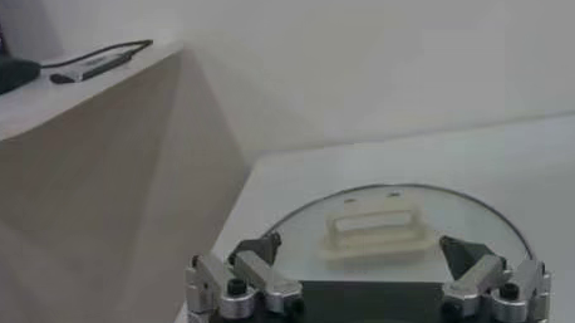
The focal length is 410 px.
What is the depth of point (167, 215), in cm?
73.7
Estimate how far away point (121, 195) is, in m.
0.726
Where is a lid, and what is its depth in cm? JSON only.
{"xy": [362, 235], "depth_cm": 37.5}
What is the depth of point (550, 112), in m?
0.620
